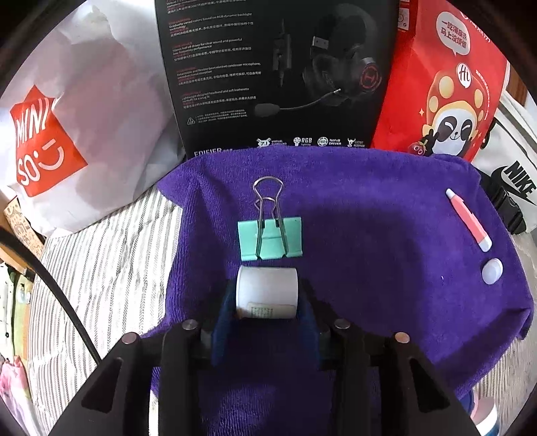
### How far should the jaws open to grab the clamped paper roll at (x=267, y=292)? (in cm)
3.1 cm

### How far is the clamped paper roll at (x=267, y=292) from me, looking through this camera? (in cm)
10.0 cm

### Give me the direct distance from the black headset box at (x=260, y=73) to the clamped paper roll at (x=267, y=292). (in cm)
16.5 cm

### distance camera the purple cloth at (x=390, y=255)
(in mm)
137 mm

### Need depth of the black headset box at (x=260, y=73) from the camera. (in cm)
13.2 cm

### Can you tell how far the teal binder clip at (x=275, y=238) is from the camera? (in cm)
13.2 cm

